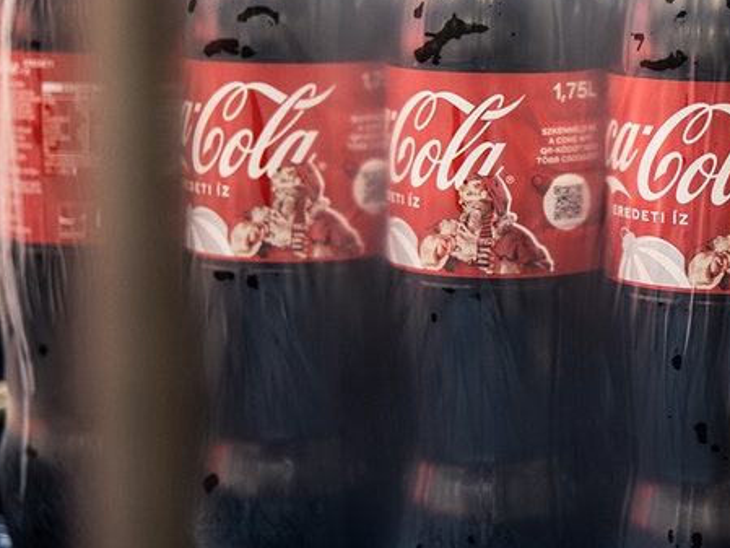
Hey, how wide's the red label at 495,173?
89 mm
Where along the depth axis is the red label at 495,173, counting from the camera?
1000 mm
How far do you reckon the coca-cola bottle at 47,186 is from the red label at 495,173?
215 mm
